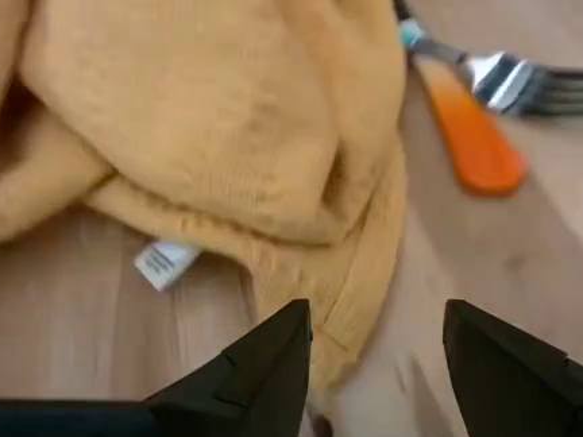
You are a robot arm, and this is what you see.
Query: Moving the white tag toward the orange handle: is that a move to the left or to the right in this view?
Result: Right
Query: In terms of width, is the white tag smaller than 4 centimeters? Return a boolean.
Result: True
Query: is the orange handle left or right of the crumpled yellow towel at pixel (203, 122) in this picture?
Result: Right
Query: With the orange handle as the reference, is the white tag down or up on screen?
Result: Down
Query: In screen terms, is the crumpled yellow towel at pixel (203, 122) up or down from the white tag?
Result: Up
